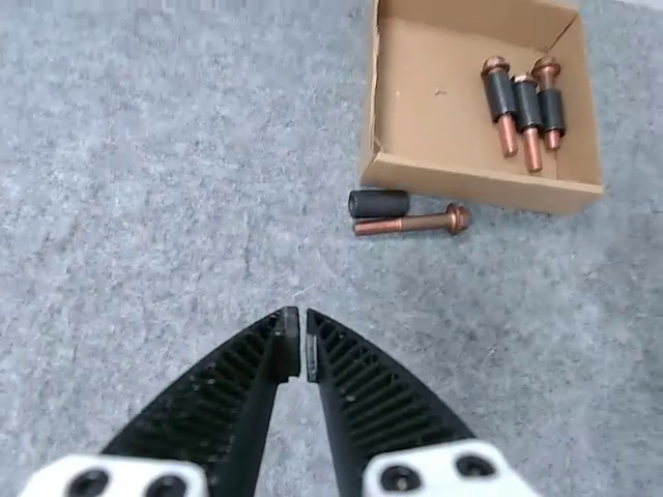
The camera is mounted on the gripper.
Estimate the distance from the camera to the loose sleeve. Report lengths in inches.
About 11.7 in.

The loose sleeve — how wide is it in reality? Report lengths in inches.
About 0.7 in.

Give the true size of the loose sleeve along its longest axis. Report lengths in inches.
About 1.5 in.

